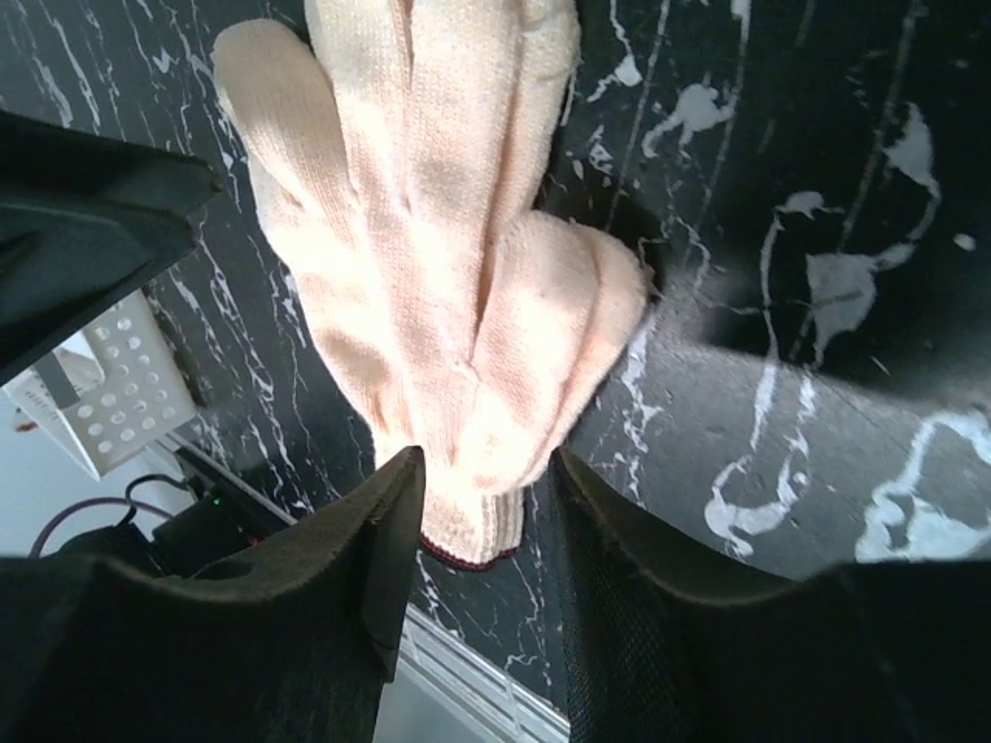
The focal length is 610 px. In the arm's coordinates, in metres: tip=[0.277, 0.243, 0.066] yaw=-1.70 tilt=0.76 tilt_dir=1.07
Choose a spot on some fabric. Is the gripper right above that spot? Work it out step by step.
Fabric: at (469, 316)
Going straight down, the gripper lands at: (583, 385)
Error right in the picture ≈ -0.036 m
Error up in the picture ≈ 0.012 m
Picture right, in the arm's axes = (cos(yaw), sin(yaw)) = (cos(-1.70), sin(-1.70)) = (-0.129, -0.992)
Picture up, in the arm's axes = (-sin(yaw), cos(yaw)) = (0.992, -0.129)
Move = error right × picture right + error up × picture up = -0.036 × (-0.129, -0.992) + 0.012 × (0.992, -0.129) = (0.017, 0.034) m
Goal = tip + move = (0.277, 0.243) + (0.017, 0.034) = (0.294, 0.277) m
Length of the move = √(0.017² + 0.034²) = 0.038 m
Lined up (within 0.02 m)? 0.038 ≥ 0.02, so no
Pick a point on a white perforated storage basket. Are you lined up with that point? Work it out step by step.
White perforated storage basket: at (132, 390)
Going straight down, the gripper lands at: (583, 385)
Error right in the picture ≈ -0.351 m
Error up in the picture ≈ -0.156 m
Picture right, in the arm's axes = (cos(yaw), sin(yaw)) = (cos(-1.70), sin(-1.70)) = (-0.129, -0.992)
Picture up, in the arm's axes = (-sin(yaw), cos(yaw)) = (0.992, -0.129)
Move = error right × picture right + error up × picture up = -0.351 × (-0.129, -0.992) + (-0.156) × (0.992, -0.129) = (-0.109, 0.368) m
Goal = tip + move = (0.277, 0.243) + (-0.109, 0.368) = (0.168, 0.611) m
Length of the move = √((-0.109)² + 0.368²) = 0.384 m
Lined up (within 0.02 m)? 0.384 ≥ 0.02, so no
